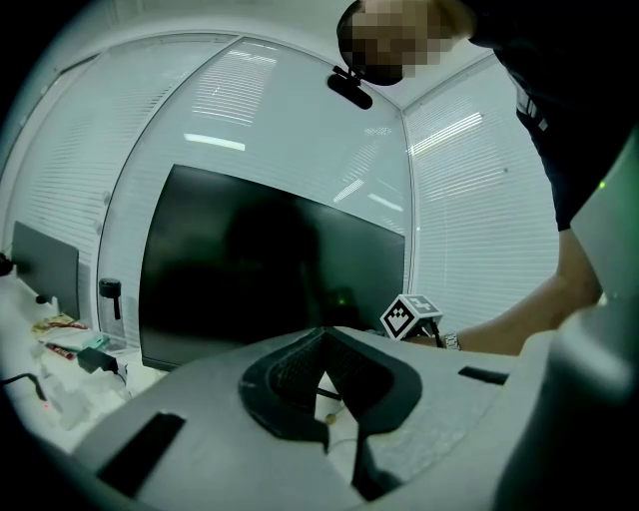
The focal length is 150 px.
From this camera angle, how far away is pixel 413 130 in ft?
2.61

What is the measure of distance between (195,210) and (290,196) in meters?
0.18

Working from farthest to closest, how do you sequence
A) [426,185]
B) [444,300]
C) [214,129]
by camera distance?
1. [426,185]
2. [444,300]
3. [214,129]

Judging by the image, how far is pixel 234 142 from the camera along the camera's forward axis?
40.1cm

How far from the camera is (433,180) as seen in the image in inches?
27.02

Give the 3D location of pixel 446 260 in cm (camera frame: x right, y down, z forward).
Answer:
(60.8, 3.6, 59.8)

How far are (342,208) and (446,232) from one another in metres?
0.54

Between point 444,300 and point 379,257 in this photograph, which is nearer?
point 379,257

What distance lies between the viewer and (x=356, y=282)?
363 millimetres

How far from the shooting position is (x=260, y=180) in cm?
44.2

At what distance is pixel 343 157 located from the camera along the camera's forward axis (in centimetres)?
58.8

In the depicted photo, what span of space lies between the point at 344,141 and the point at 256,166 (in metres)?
0.43

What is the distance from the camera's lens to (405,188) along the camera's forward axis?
77.1 cm

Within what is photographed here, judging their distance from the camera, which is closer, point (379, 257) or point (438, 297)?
point (379, 257)

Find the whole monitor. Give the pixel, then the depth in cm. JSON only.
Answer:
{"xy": [271, 270], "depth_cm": 27.2}

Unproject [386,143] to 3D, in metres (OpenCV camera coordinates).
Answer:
(0.395, -0.653, 0.730)

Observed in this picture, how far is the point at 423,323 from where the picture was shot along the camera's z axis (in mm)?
222

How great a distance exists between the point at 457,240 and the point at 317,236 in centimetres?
69.5
